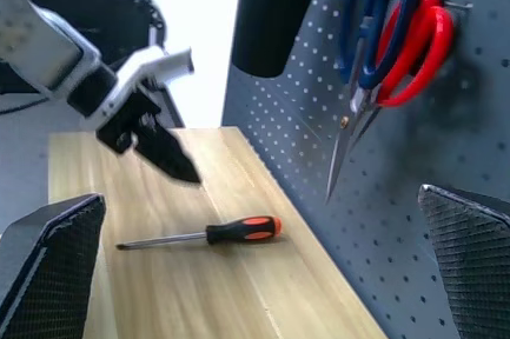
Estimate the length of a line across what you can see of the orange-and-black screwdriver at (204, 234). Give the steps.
Actual size ≈ 18.0 cm
Endpoints: (117, 244), (281, 226)
Size in the image = √((281 - 117)² + (244 - 226)²) = 165 px
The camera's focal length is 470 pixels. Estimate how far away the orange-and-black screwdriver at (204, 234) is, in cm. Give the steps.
Distance = focal length · actual size / size in the image = 470 · 18.0 / 165 = 51.3 cm
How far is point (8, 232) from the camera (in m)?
0.07
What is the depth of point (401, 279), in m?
0.42
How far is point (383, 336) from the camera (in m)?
0.43
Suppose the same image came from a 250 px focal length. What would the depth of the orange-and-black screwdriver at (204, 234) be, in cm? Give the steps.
Distance = focal length · actual size / size in the image = 250 · 18.0 / 165 = 27.3 cm
